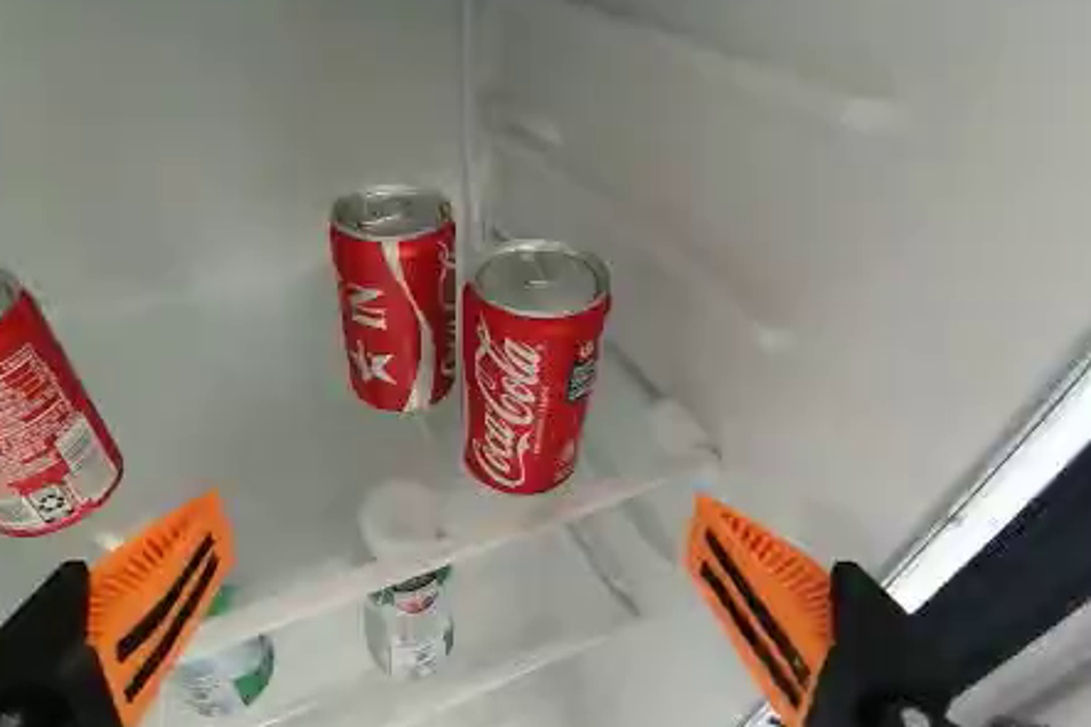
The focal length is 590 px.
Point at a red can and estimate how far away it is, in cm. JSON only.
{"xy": [395, 235], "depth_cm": 24.9}
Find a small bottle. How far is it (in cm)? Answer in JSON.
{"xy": [412, 612], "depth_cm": 32.3}
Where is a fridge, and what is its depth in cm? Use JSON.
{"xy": [833, 50], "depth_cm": 18.8}
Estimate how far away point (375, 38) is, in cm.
36.9
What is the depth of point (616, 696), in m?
0.477
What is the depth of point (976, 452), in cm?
18.6
